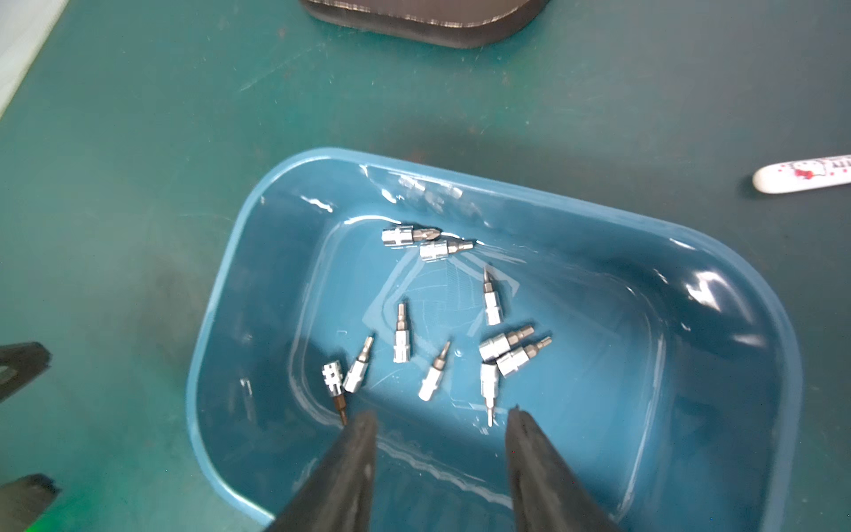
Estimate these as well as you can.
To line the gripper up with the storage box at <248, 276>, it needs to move 108mm to the left.
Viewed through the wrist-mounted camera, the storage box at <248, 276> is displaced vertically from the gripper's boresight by 6mm up.
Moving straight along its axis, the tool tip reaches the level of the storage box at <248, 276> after 84mm.
